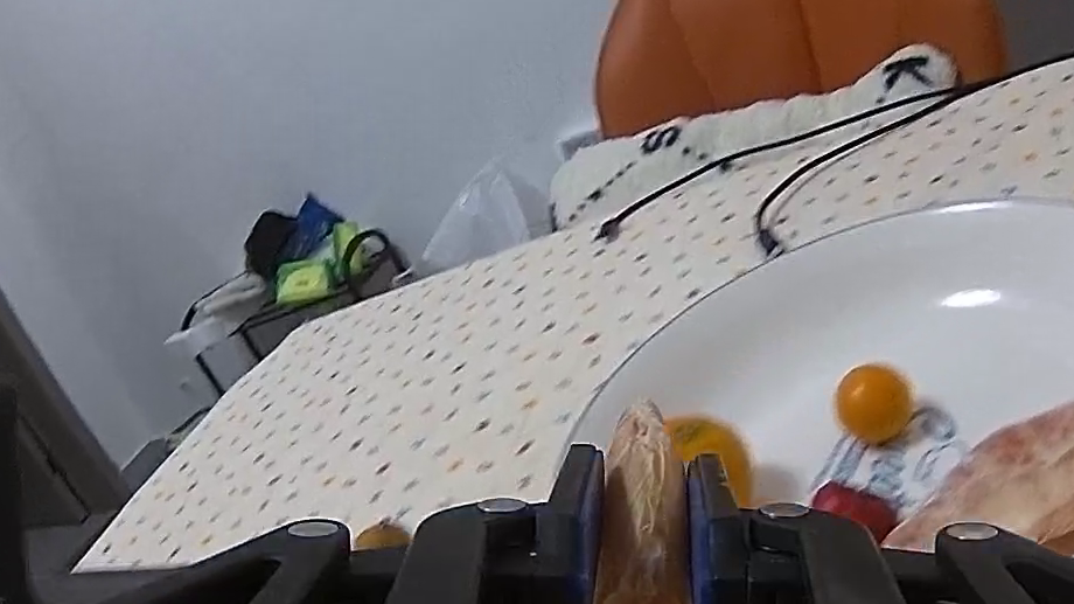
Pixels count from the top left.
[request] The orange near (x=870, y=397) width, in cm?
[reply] 2.5 centimeters.
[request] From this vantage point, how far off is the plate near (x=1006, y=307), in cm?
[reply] 28.4 centimeters.
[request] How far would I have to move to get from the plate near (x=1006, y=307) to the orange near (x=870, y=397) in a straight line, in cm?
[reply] 6.6 centimeters.
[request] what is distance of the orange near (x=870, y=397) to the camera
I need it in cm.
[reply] 25.9 centimeters.
